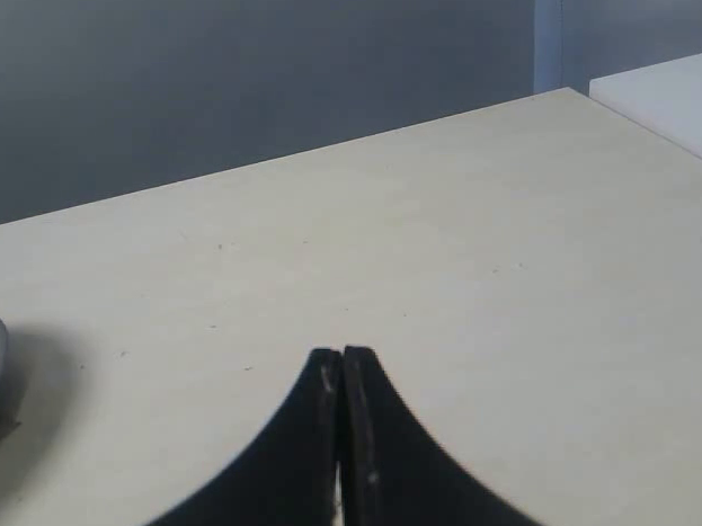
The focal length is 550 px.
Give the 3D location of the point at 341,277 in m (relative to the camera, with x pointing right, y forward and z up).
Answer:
(-0.007, 0.446, -0.012)

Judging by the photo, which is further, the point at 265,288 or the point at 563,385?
the point at 265,288

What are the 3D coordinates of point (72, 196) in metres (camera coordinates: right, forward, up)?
(-0.391, 0.781, 0.094)

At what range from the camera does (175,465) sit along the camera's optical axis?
334 millimetres

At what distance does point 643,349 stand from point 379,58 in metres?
0.572

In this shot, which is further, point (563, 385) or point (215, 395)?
point (215, 395)

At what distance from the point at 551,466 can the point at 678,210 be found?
256 millimetres

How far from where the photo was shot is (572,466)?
291 mm

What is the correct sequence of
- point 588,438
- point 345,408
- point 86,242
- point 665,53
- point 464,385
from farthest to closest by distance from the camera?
point 665,53, point 86,242, point 464,385, point 588,438, point 345,408

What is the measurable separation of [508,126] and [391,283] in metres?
0.274

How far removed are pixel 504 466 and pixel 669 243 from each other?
224 millimetres

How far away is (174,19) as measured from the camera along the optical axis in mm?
699

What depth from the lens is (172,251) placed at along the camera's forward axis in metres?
0.523

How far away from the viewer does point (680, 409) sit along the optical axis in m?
0.305

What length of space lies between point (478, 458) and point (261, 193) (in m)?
0.369

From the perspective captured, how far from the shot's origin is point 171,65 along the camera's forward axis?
72.5 centimetres

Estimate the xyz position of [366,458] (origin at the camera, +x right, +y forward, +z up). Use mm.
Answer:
(2, 77, -27)

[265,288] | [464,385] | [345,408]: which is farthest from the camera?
[265,288]

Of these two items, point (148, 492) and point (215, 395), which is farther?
point (215, 395)

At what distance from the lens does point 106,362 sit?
419 millimetres

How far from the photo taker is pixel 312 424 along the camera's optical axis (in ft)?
0.280

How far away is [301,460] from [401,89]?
787 millimetres

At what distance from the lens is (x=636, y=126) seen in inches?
21.59
